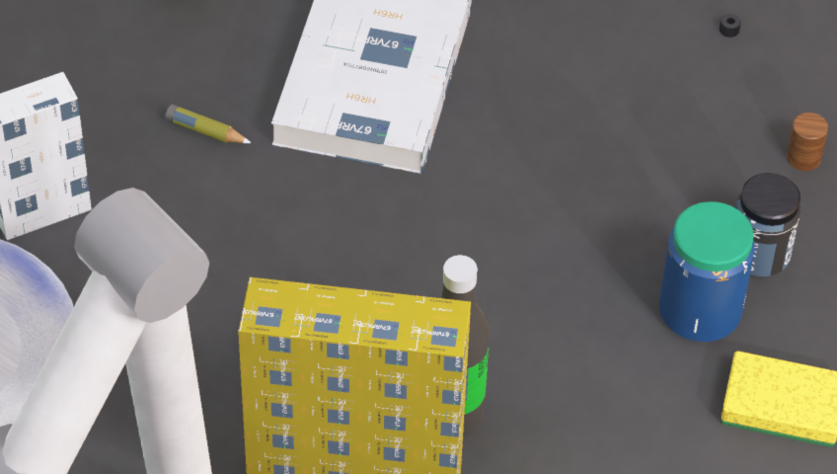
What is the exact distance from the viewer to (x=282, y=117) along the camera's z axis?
9.043 ft

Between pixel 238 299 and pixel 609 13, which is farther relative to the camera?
pixel 609 13

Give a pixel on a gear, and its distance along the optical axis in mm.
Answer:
[729,25], 2873 mm

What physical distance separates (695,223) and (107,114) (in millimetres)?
647

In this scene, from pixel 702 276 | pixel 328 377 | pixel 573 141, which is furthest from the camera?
pixel 573 141

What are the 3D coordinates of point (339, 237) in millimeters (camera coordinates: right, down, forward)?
(-80, 1, 2707)

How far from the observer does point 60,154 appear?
2635 mm

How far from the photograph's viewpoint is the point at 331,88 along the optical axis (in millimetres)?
2781

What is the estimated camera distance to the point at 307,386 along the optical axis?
233.4 centimetres

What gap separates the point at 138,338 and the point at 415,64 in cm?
83.4

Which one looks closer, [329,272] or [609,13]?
[329,272]

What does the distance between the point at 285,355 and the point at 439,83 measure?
569 mm

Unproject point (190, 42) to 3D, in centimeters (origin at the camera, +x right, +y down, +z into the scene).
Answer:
(-24.3, -20.7, 286.3)

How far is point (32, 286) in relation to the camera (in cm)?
264.4

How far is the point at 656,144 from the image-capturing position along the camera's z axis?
9.151ft

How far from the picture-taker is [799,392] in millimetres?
2570

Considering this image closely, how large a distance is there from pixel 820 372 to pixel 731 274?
0.14m

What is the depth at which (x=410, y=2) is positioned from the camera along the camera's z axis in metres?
2.86
